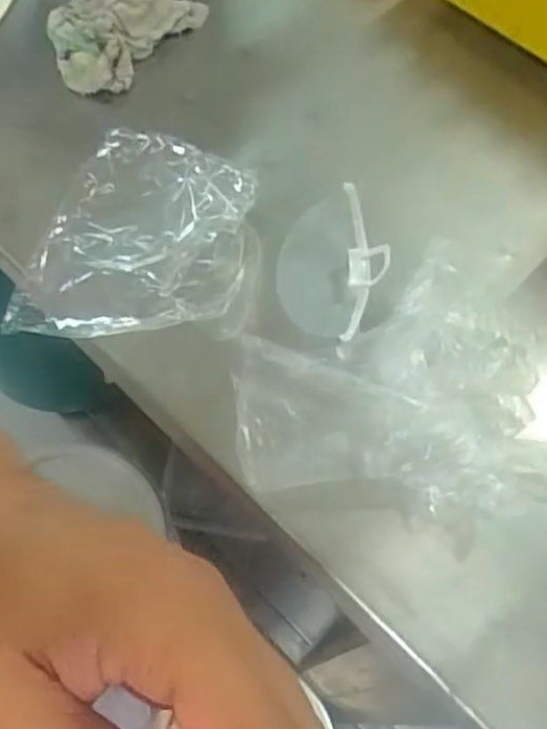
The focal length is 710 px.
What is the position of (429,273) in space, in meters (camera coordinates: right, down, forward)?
(0.112, -0.063, 0.557)

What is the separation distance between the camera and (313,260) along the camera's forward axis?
639 mm

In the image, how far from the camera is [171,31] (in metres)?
0.758

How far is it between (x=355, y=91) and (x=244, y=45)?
0.439ft

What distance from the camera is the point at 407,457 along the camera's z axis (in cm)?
52.4

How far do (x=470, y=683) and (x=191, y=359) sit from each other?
1.006 ft

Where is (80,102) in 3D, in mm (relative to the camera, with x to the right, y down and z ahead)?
(-199, -259, 725)

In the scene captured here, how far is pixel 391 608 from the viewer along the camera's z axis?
49.9cm

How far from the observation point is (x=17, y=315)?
0.569 metres

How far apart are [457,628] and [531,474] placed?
0.131 meters

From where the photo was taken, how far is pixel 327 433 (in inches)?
20.65

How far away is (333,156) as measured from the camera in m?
0.714

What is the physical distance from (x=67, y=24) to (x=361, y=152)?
1.024 ft

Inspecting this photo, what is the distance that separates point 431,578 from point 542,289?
283 millimetres

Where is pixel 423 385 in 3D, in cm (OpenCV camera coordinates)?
(10.6, 1.9, 53.5)

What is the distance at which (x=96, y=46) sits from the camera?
0.707 m

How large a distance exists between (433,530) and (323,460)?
0.099 metres

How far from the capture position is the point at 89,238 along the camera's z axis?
610mm
